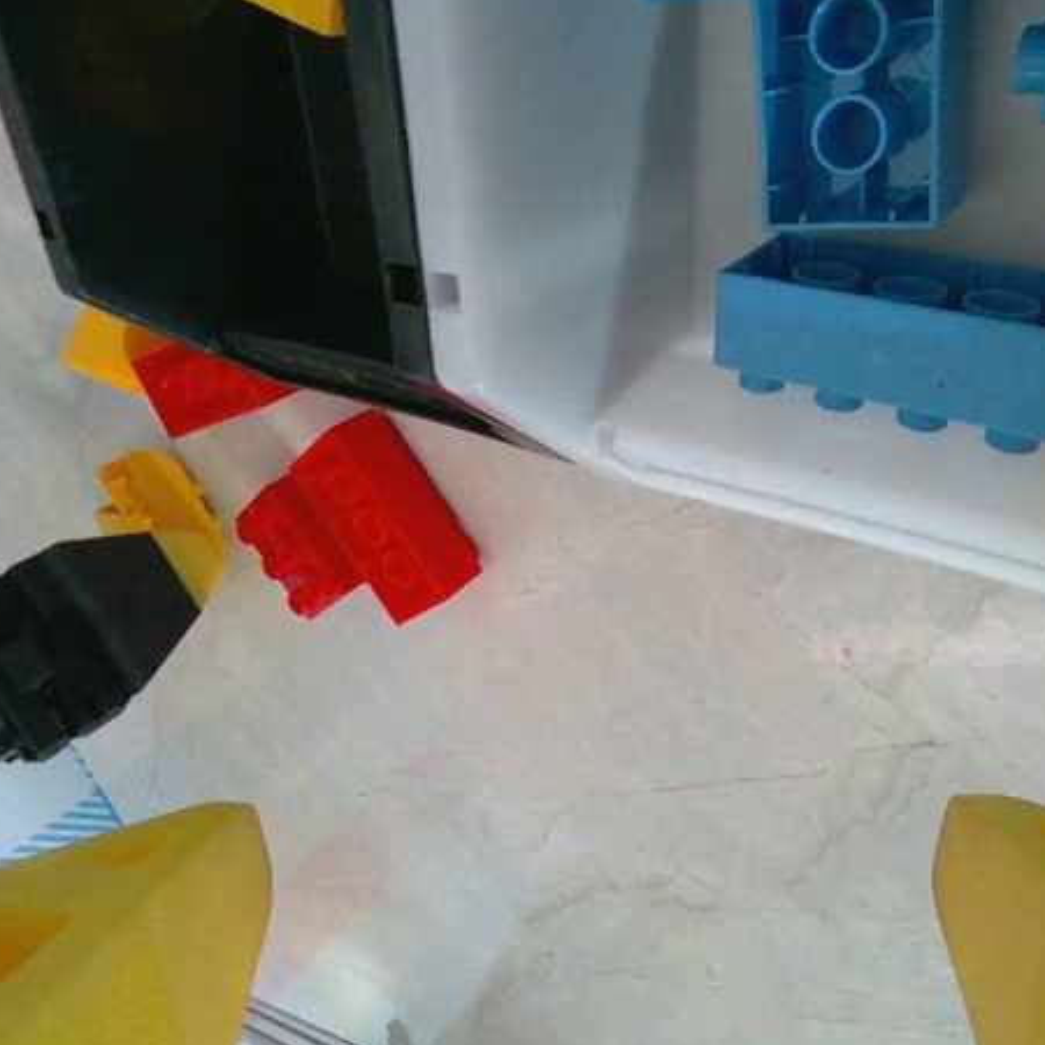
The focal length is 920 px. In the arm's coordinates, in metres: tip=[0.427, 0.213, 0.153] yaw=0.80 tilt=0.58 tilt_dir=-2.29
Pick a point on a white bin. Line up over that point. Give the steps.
White bin: pixel (549, 221)
Spot straight below the gripper: (882, 489)
Gap right in the picture ~ -0.062 m
Gap up in the picture ~ 0.043 m
Picture right, in the arm's axes = (cos(yaw), sin(yaw)) = (cos(0.80), sin(0.80)) = (0.697, 0.717)
Picture up, in the arm's axes = (-sin(yaw), cos(yaw)) = (-0.717, 0.697)
Move = gap right * picture right + gap up * picture up = -0.062 * (0.697, 0.717) + 0.043 * (-0.717, 0.697) = (-0.074, -0.014) m
Target = tip + move = (0.427, 0.213) + (-0.074, -0.014) = (0.353, 0.199) m
Length of the move = sqrt((-0.074)**2 + (-0.014)**2) = 0.075 m
Lined up already (within 0.02 m)? 0.075 >= 0.02, so no
